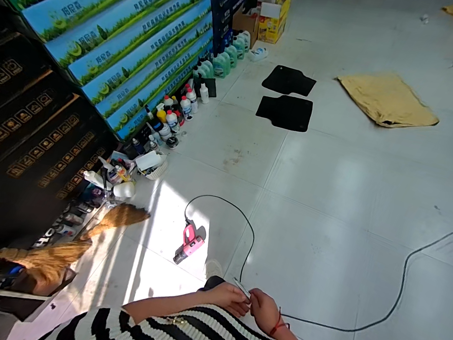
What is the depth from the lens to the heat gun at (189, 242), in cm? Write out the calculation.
Edge pixels: (192, 220), (175, 264)
Actual span parallel to the image plane ≈ 32.4 cm
Span in the image = √((192 − 175)² + (264 − 220)²) = 47 px
Focal length ≈ 200 px
Depth = focal length × actual span / span in the image = 200 × 32.4 / 47 = 137.9 cm
